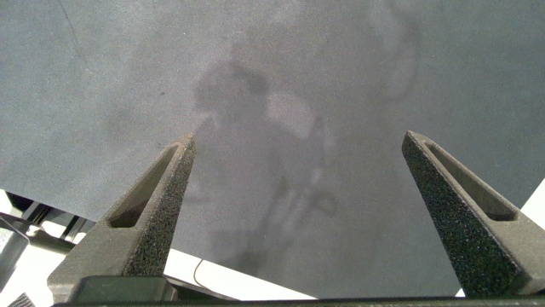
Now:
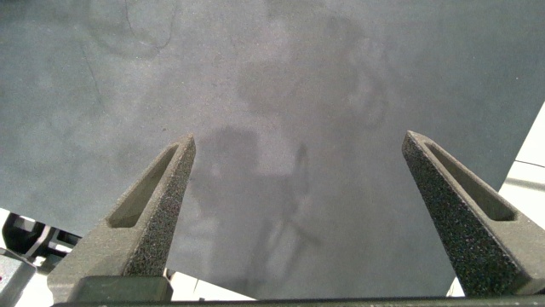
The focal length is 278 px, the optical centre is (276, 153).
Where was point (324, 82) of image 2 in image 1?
[361, 39]
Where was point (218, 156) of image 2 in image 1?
[227, 127]
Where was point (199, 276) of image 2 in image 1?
[205, 257]
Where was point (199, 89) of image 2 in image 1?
[205, 42]
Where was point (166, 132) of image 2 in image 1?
[164, 97]
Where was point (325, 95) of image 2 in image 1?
[361, 55]
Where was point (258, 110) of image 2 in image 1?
[277, 72]
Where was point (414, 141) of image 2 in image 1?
on the gripper
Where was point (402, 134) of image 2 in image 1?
[446, 107]
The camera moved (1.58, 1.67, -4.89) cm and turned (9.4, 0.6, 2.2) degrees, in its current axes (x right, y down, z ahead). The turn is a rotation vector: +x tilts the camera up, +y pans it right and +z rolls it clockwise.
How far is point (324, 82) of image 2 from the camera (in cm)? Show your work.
Match in image 1: (361, 39)
Lens distortion: small
Without the rotation = (361, 39) rotated by (-9.4, -0.6, -2.2) degrees = (350, 87)
Parallax in x = 350 - 324 = 26 px
Pixels from centre = 350 - 276 = 74 px
Depth = (focal length × move right - pixels from centre × move ahead) / parallax = (278 × 1.58 - 74 × (-4.89)) / 26 = (439.24 - (-361.86)) / 26 = 801.1 / 26 = 30.8 cm
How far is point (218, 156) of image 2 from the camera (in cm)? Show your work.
Match in image 1: (227, 127)
Lens distortion: small
Without the rotation = (227, 127) rotated by (-9.4, -0.6, -2.2) degrees = (224, 175)
Parallax in y = 175 - 156 = 19 px
Pixels from centre = 175 - 153 = 22 px
Depth = (focal length × move down - pixels from centre × move ahead) / parallax = (278 × 1.67 - 22 × (-4.89)) / 19 = (464.26 - (-107.58)) / 19 = 571.84 / 19 = 30.1 cm
